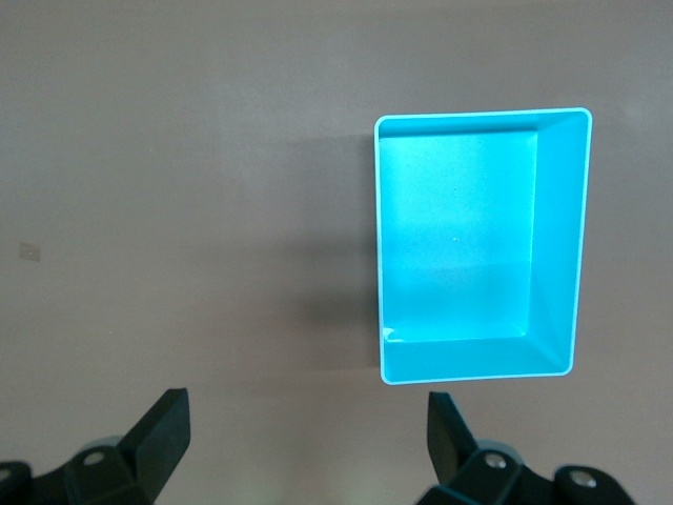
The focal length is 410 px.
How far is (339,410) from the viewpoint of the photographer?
24.30 inches

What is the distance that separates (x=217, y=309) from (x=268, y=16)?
0.398 m

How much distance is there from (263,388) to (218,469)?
158 mm

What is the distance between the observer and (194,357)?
23.52 inches

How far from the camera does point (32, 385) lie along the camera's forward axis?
0.602 metres

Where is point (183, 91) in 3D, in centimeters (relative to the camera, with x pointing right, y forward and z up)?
(-20.3, 52.7, 21.3)

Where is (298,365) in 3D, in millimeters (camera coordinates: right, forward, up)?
(-61, 602, -165)

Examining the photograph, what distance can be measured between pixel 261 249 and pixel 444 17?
387 millimetres

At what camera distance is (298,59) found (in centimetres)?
52.2

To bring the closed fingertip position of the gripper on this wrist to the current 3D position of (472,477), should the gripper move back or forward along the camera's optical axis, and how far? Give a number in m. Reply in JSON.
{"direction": "back", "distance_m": 0.065}

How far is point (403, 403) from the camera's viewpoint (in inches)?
24.26

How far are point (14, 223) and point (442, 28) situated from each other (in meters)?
0.632

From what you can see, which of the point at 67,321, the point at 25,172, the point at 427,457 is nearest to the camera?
the point at 25,172

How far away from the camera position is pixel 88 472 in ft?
0.329

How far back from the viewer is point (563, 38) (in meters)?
0.522

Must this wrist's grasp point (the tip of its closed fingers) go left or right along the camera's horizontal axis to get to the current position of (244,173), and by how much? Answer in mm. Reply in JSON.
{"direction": "left", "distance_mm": 117}

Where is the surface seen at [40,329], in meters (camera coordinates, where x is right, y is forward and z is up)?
(-0.434, 0.586, -0.110)

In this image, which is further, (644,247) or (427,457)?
(427,457)

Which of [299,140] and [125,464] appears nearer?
[125,464]

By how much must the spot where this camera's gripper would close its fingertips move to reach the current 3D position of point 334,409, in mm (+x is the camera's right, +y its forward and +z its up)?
(4, 453, -176)

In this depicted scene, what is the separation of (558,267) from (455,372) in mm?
186

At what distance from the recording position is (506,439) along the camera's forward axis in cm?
63.1

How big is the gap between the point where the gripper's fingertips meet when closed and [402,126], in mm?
394

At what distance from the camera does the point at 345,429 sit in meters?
0.623

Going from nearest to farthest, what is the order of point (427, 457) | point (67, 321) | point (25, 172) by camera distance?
point (25, 172), point (67, 321), point (427, 457)

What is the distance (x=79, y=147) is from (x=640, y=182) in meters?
0.767
